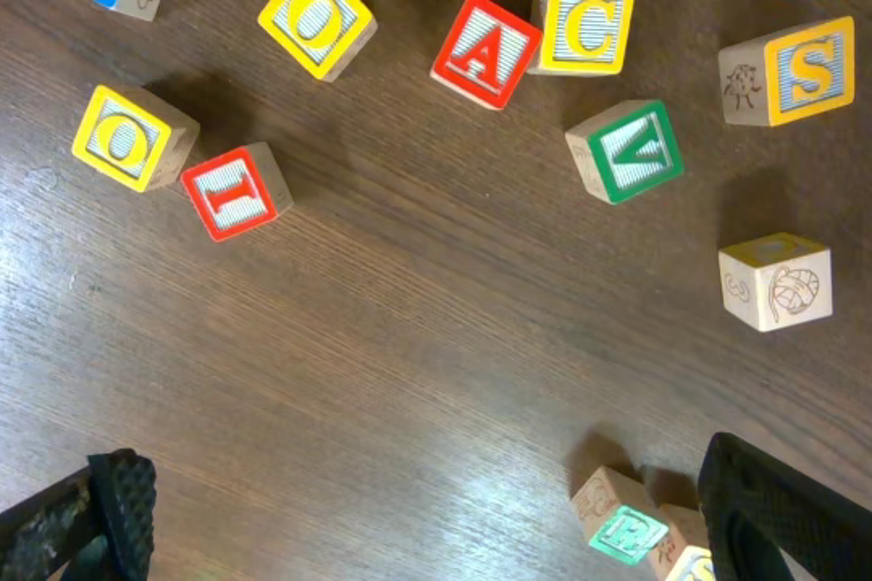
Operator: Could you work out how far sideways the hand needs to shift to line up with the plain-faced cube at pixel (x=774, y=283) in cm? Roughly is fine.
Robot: Right 15 cm
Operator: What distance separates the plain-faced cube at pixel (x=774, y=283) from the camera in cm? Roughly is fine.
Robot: About 22 cm
